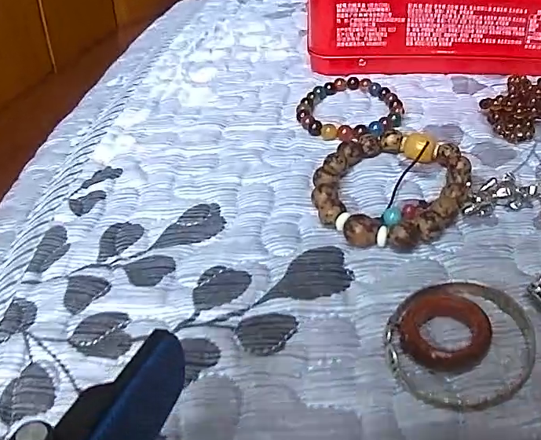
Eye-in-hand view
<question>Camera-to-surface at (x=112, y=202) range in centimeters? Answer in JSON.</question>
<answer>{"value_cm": 22.4}</answer>
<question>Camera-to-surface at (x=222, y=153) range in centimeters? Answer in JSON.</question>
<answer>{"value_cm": 24.4}</answer>
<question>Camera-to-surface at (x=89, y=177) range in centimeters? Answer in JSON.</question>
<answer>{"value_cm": 24.4}</answer>
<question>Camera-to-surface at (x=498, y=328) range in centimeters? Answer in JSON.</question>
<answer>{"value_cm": 14.6}</answer>
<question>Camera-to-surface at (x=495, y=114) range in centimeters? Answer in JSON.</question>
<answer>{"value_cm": 23.8}</answer>
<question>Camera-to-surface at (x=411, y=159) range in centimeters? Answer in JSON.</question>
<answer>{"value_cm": 22.4}</answer>
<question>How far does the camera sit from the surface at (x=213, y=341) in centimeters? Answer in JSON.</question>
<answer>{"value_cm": 15.9}</answer>
